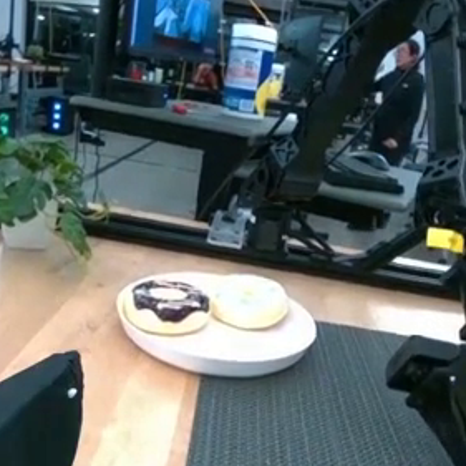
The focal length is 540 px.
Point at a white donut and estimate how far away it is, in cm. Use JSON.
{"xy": [249, 302], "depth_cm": 53.3}
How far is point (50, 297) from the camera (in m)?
0.56
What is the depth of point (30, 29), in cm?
462.9
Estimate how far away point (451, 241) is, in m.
0.43
